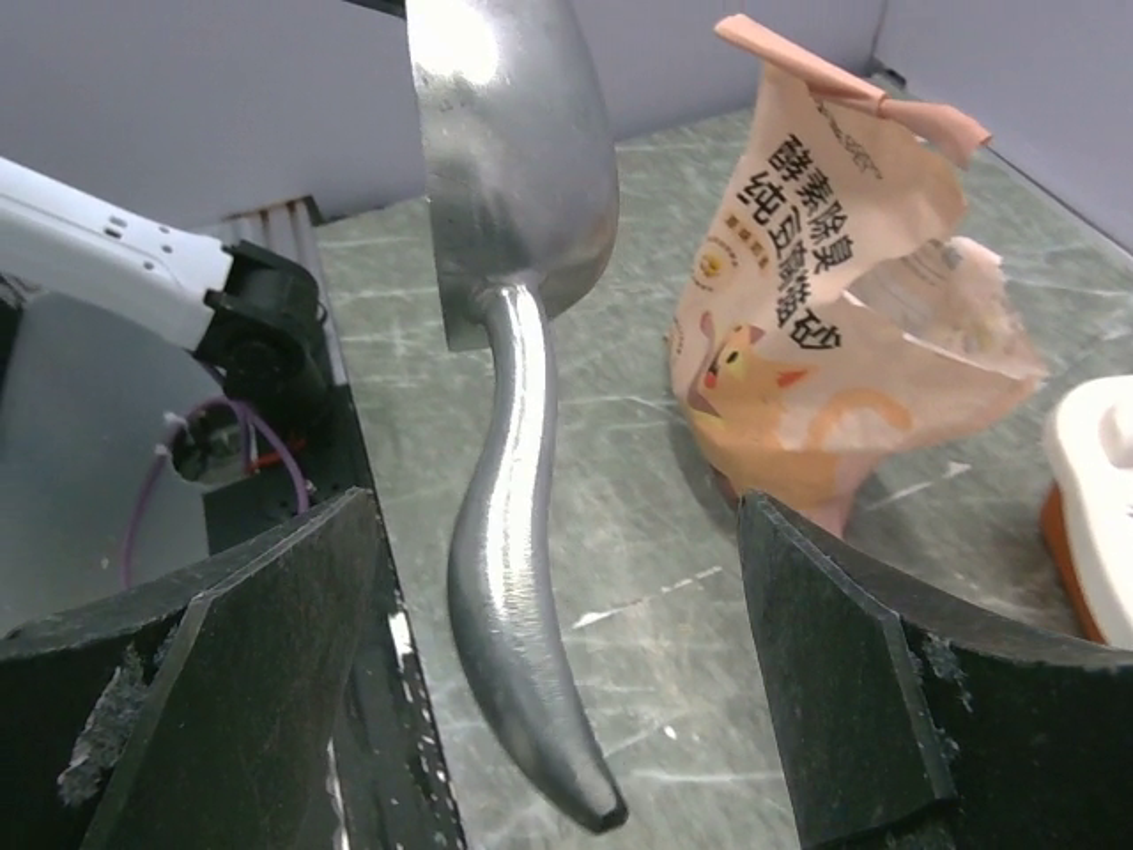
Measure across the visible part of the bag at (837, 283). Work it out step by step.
Actual size: about 20.0 cm
Opposite edges: (694, 260), (1014, 312)
Size in the image = sqrt((1014 - 694)^2 + (312 - 260)^2) = 324 px
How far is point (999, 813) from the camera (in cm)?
6.0
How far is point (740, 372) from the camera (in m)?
0.434
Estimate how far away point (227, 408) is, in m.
0.585
